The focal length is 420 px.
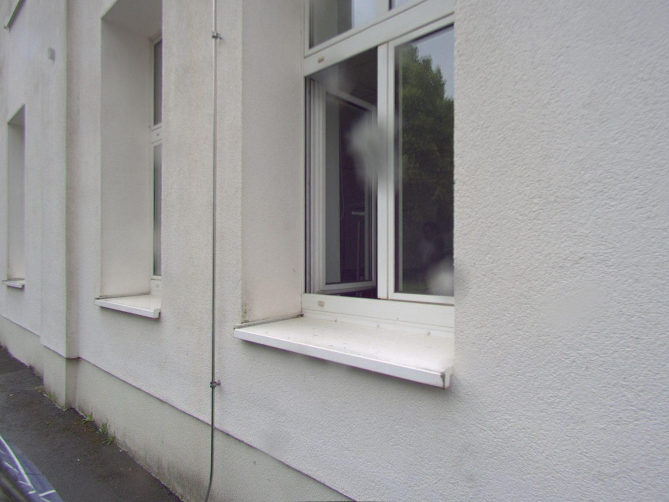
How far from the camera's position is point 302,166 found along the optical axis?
2.25m

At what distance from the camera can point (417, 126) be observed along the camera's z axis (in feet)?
5.93

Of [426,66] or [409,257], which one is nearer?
[426,66]

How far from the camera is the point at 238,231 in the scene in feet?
7.16

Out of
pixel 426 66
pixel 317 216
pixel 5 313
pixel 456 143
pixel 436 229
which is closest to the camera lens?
pixel 426 66

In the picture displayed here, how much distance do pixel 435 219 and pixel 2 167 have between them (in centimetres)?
730

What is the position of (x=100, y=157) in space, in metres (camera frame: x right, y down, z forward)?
(-1.88, -0.74, 3.40)

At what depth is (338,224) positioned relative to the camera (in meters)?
2.48

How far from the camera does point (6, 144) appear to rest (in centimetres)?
619

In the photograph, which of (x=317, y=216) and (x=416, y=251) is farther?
(x=317, y=216)

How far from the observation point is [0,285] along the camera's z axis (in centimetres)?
644

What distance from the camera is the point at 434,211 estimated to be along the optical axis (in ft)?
5.76

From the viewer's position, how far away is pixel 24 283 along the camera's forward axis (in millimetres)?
5350

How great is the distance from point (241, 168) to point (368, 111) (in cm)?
79

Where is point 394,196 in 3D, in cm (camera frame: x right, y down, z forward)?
(26, -23, 177)

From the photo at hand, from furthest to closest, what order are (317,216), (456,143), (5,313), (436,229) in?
(5,313), (317,216), (436,229), (456,143)

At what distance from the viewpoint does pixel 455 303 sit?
4.37 m

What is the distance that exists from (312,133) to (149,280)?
2.24 metres

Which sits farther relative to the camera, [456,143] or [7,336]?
[7,336]

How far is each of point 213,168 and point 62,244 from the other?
2397mm

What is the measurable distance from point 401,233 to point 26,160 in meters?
5.45

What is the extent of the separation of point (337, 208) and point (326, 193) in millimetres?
106

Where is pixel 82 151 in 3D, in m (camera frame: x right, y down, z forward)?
(-2.25, -0.86, 3.78)
